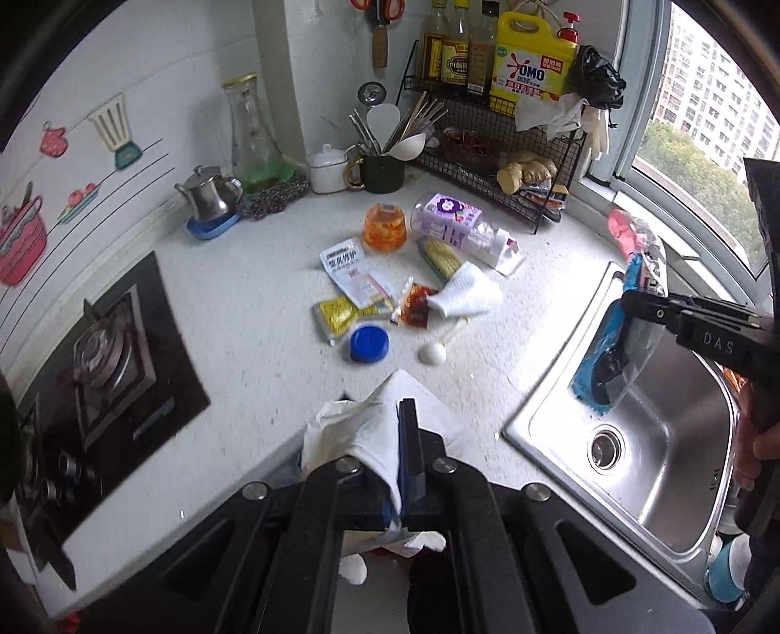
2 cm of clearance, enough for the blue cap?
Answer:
no
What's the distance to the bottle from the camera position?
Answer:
I'd estimate 36.6 cm.
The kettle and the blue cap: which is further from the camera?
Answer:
The farther one is the kettle.
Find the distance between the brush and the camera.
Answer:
Approximately 39.0 cm.
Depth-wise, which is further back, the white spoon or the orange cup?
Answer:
The orange cup lies farther out.
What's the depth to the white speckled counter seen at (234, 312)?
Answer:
It's roughly 37.5 cm from the lens.
